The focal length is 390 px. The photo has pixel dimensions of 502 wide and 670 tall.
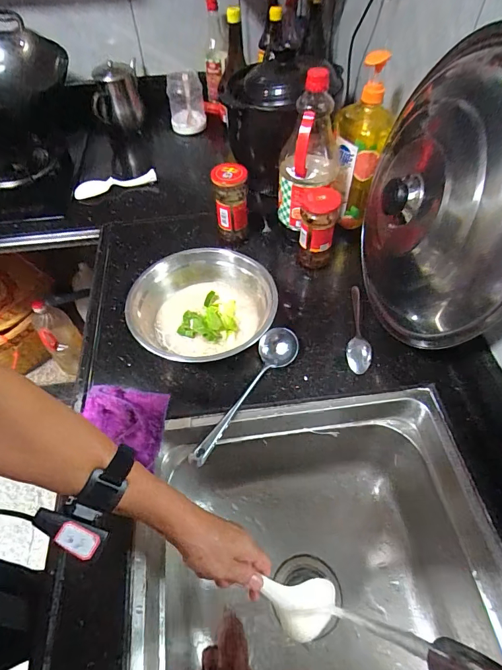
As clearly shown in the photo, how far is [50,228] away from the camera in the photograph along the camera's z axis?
83.3cm

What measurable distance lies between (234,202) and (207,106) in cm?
49.7

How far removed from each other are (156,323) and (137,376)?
94 millimetres

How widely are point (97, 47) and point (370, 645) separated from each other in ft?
4.62

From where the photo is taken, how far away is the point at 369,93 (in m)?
0.62

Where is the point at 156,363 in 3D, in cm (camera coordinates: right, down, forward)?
(-15.1, 4.6, 61.7)

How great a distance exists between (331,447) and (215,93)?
1.08 metres

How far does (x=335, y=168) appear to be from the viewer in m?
0.70

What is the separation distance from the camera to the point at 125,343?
646 mm

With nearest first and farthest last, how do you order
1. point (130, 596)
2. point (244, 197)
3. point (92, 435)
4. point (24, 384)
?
1. point (24, 384)
2. point (92, 435)
3. point (130, 596)
4. point (244, 197)

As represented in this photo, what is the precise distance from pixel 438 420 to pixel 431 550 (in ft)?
0.69

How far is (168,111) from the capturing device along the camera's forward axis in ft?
3.41

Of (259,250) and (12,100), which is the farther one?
(12,100)

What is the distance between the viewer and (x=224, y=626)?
576mm

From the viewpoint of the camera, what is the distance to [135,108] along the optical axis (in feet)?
3.43

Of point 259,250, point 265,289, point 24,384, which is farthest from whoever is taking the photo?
point 259,250

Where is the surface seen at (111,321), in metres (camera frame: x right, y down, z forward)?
(-0.244, -0.024, 0.672)

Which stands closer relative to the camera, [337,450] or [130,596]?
[130,596]

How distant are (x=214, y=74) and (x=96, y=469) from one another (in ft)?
3.60

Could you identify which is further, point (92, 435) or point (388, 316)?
point (388, 316)

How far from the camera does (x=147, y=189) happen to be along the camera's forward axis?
0.92m

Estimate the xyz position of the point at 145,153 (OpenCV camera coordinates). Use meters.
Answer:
(-0.309, -0.532, 1.131)

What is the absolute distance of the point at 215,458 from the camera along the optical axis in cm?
62.7
